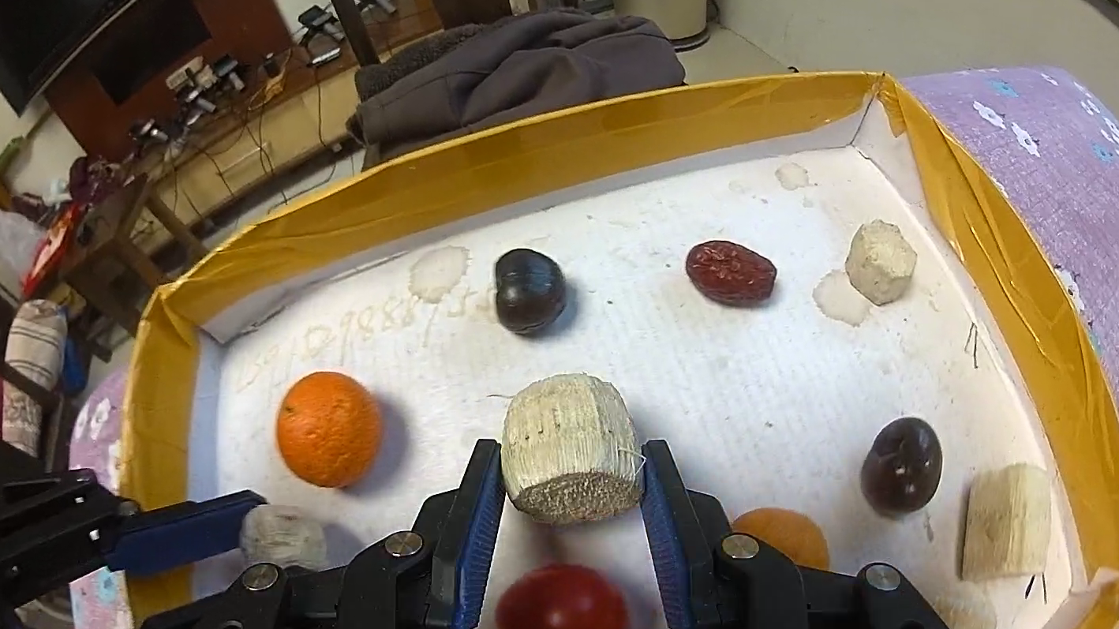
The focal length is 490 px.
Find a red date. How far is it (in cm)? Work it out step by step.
Pixel: (729, 273)
Edges: (719, 304), (739, 244)
Apparent size = √((739 − 719)² + (304 − 244)²) = 63 px
Real size ≈ 2.0 cm
Depth = focal length × real size / apparent size = 490 × 2.0 / 63 = 15.6 cm
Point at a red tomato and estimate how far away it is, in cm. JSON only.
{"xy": [562, 619], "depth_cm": 9.3}
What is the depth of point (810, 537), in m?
0.10
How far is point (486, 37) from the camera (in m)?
0.59
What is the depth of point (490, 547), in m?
0.10
